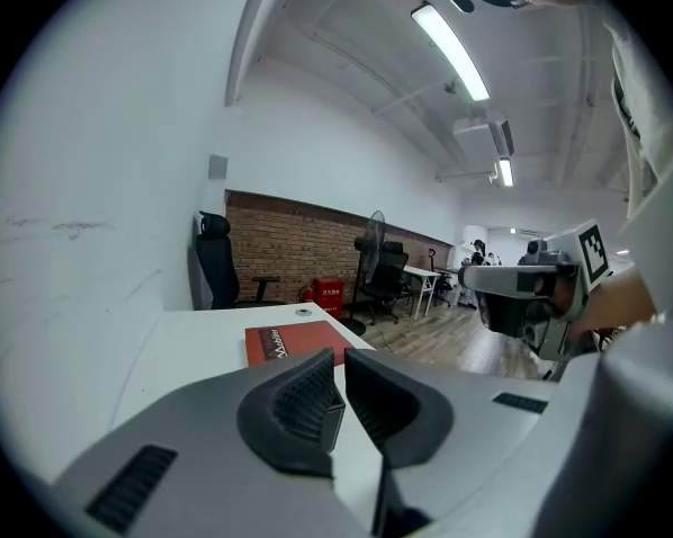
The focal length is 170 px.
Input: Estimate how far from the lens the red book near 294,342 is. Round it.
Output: About 0.4 meters
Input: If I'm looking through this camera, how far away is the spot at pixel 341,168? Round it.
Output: About 1.9 meters
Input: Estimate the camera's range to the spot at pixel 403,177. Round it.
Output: About 2.5 meters
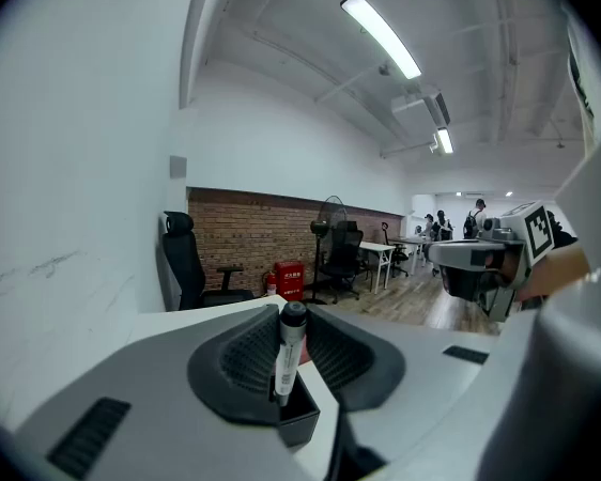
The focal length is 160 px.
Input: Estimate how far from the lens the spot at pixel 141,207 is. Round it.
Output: About 0.5 meters
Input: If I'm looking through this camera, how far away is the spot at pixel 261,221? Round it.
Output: About 1.9 meters
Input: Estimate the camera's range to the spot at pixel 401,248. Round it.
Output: About 3.3 meters
